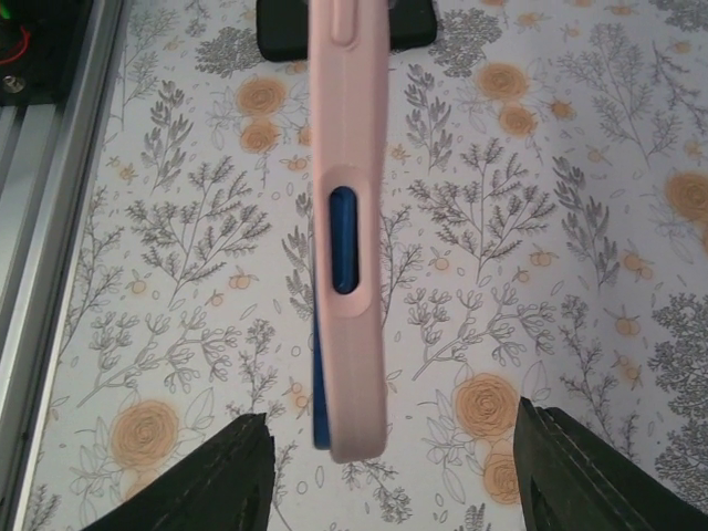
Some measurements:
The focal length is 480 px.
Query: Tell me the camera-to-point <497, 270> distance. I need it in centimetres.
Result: 31.3 cm.
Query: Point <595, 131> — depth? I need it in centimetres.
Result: 35.4 cm.
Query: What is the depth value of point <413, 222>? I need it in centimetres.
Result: 33.3 cm.
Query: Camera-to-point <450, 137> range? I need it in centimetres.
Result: 36.1 cm.
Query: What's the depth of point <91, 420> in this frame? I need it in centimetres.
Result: 29.6 cm.
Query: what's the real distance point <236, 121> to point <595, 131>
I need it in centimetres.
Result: 28.1 cm.
